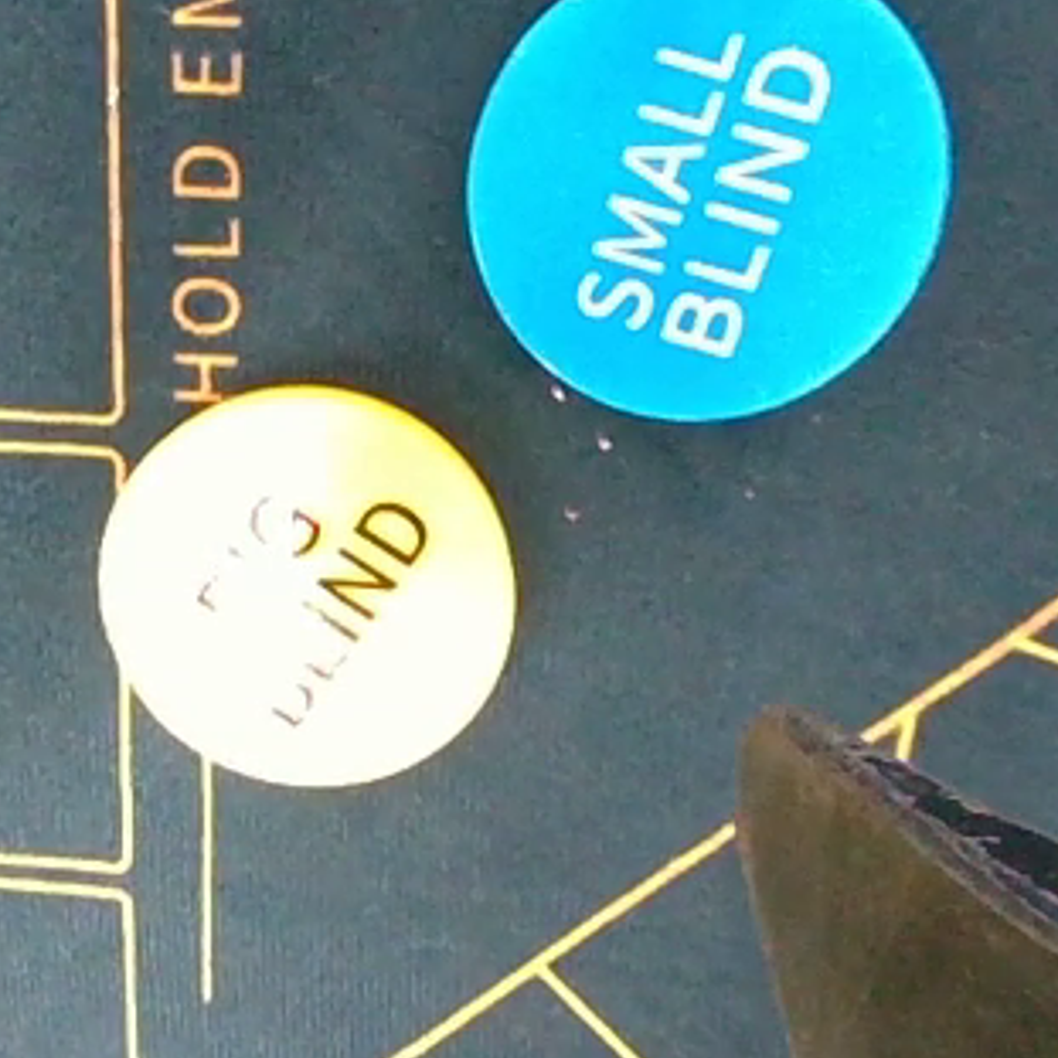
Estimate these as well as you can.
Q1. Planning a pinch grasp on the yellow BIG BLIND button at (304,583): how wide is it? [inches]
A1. 2.0 in

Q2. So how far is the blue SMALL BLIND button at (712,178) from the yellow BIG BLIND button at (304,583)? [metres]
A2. 0.065 m

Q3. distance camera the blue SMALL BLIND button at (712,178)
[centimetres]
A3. 15.6 cm

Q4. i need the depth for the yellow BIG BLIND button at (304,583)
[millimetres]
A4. 177 mm

